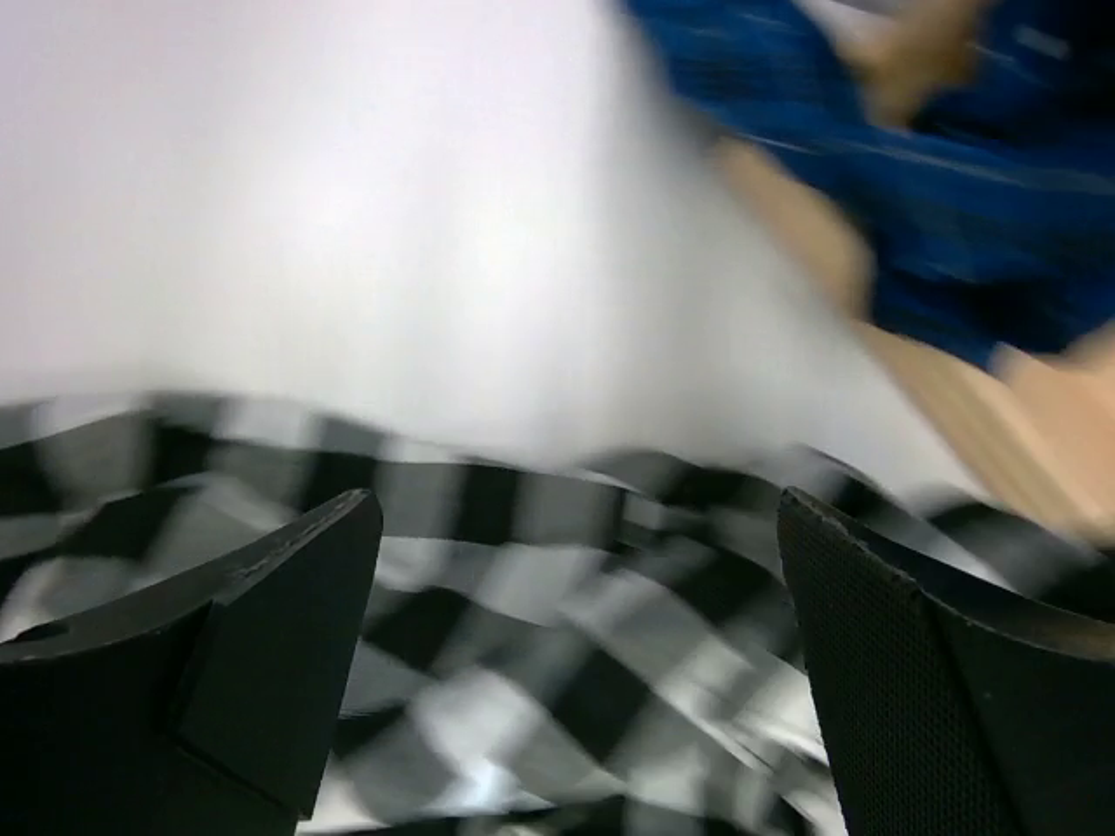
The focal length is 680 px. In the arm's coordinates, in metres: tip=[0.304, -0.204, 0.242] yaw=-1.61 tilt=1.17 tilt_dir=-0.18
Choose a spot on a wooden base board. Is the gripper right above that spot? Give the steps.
Wooden base board: pixel (1023, 431)
Spot straight below the gripper: (451, 566)
Error right in the image ≈ 0.349 m
Error up in the image ≈ 0.088 m
Image right, in the arm's axes = (cos(yaw), sin(yaw)) = (cos(-1.61), sin(-1.61)) = (-0.039, -0.999)
Image up, in the arm's axes = (-sin(yaw), cos(yaw)) = (0.999, -0.039)
Move = error right × image right + error up × image up = 0.349 × (-0.039, -0.999) + 0.088 × (0.999, -0.039) = (0.074, -0.352) m
Target = tip + move = (0.304, -0.204) + (0.074, -0.352) = (0.378, -0.556) m
Length of the move = √(0.074² + (-0.352)²) = 0.360 m
Lined up (within 0.02 m)? 0.360 ≥ 0.02, so no
